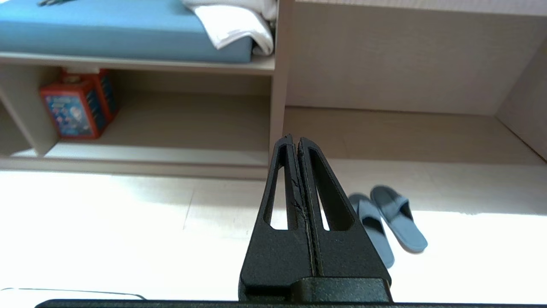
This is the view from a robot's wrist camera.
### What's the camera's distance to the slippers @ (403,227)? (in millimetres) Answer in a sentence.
The slippers @ (403,227) lies at roughly 879 millimetres from the camera.

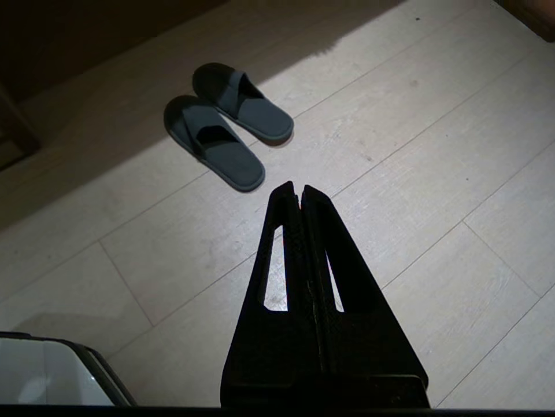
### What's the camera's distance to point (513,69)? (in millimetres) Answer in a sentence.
Point (513,69) lies at roughly 946 millimetres from the camera.

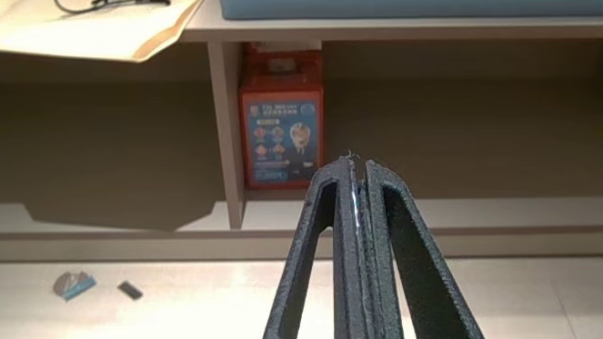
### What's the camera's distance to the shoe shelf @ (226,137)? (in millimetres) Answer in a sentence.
The shoe shelf @ (226,137) lies at roughly 869 millimetres from the camera.

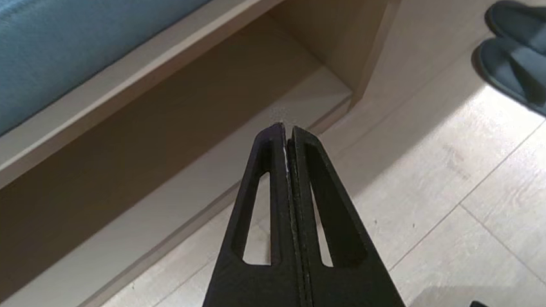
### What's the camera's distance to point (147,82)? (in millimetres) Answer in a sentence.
Point (147,82) lies at roughly 318 millimetres from the camera.

